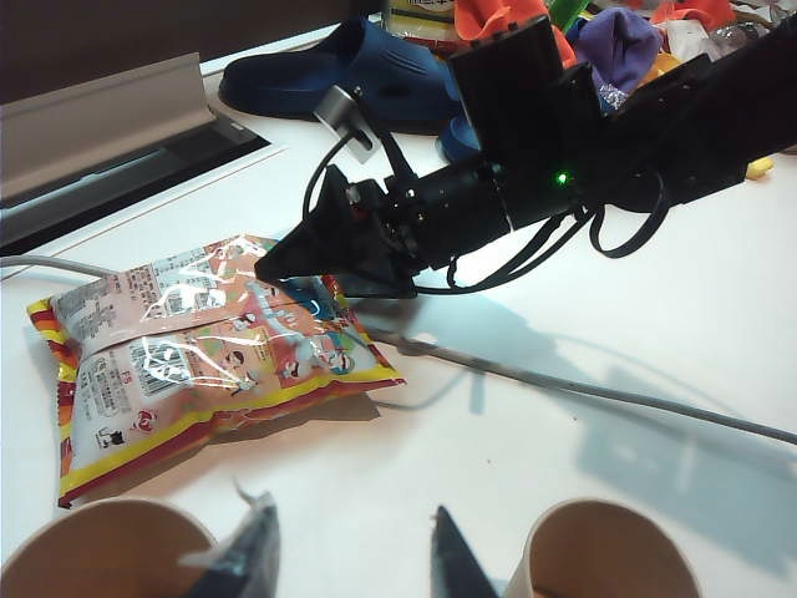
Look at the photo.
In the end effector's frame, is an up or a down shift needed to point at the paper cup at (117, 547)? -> Down.
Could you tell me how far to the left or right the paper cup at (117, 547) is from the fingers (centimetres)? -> Left 10.8 cm.
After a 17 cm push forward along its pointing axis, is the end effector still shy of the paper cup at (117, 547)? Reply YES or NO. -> NO.
